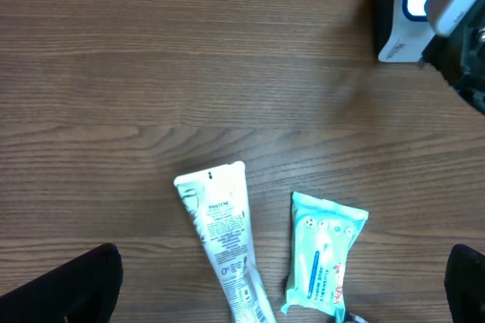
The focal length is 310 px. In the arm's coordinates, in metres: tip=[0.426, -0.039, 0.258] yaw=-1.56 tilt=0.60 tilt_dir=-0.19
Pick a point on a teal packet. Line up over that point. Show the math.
Teal packet: at (329, 222)
Where the gripper would land: (246, 213)
Error right in the picture ≈ 0.093 m
Error up in the picture ≈ -0.011 m
Picture right, in the arm's axes = (cos(yaw), sin(yaw)) = (cos(-1.56), sin(-1.56)) = (0.011, -1.000)
Picture up, in the arm's axes = (-sin(yaw), cos(yaw)) = (1.000, 0.011)
Move = error right · picture right + error up · picture up = 0.093 · (0.011, -1.000) + (-0.011) · (1.000, 0.011) = (-0.010, -0.093) m
Goal = tip + move = (0.426, -0.039) + (-0.010, -0.093) = (0.416, -0.132) m
Length of the move = √((-0.010)² + (-0.093)²) = 0.094 m
Lined up before the move (within 0.02 m)? 0.094 ≥ 0.02, so no
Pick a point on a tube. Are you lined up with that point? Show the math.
Tube: at (212, 190)
Where the gripper would land: (246, 213)
Error right in the picture ≈ -0.036 m
Error up in the picture ≈ 0.024 m
Picture right, in the arm's axes = (cos(yaw), sin(yaw)) = (cos(-1.56), sin(-1.56)) = (0.011, -1.000)
Picture up, in the arm's axes = (-sin(yaw), cos(yaw)) = (1.000, 0.011)
Move = error right · picture right + error up · picture up = -0.036 · (0.011, -1.000) + 0.024 · (1.000, 0.011) = (0.024, 0.036) m
Goal = tip + move = (0.426, -0.039) + (0.024, 0.036) = (0.450, -0.003) m
Length of the move = √(0.024² + 0.036²) = 0.043 m
Lined up (within 0.02 m)? 0.043 ≥ 0.02, so no
